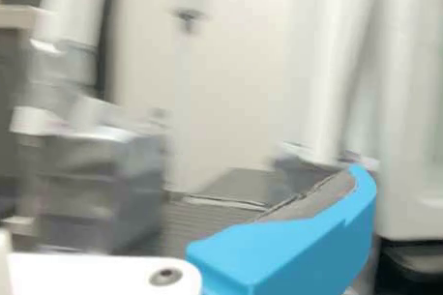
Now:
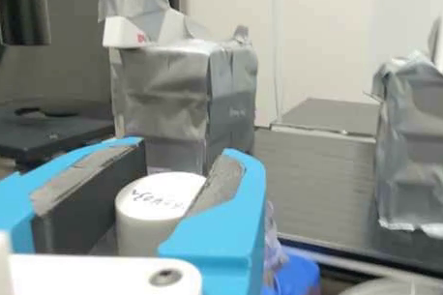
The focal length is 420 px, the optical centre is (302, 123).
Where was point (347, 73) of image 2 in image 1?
[272, 141]
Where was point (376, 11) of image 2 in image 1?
[285, 93]
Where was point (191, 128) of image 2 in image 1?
[96, 206]
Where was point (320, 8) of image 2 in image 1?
[246, 81]
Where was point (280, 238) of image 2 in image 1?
out of view
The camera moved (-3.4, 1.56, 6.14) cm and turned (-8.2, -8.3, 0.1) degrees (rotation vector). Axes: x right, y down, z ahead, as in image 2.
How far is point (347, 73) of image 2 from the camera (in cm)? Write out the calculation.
Same point in image 1: (272, 141)
Lens distortion: small
With the camera's turn undone = (272, 141) rotated by (8.2, 8.3, -0.1) degrees = (333, 81)
Parallax in x = 333 − 347 = -14 px
Pixels from centre = 333 − 302 = 31 px
Depth = (focal length × move right − pixels from centre × move ahead) / parallax = (420 × (-3.4) − 31 × 6.14) / (-14) = (-1428 − 190.34) / (-14) = -1618.34 / (-14) = 115.6 cm
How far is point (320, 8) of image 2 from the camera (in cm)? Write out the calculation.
Same point in image 1: (246, 81)
Lens distortion: small
With the camera's turn undone = (246, 81) rotated by (8.2, 8.3, -0.1) degrees = (307, 20)
Parallax in x = 307 − 320 = -13 px
Pixels from centre = 307 − 302 = 5 px
Depth = (focal length × move right − pixels from centre × move ahead) / parallax = (420 × (-3.4) − 5 × 6.14) / (-13) = (-1428 − 30.7) / (-13) = -1458.7 / (-13) = 112.2 cm
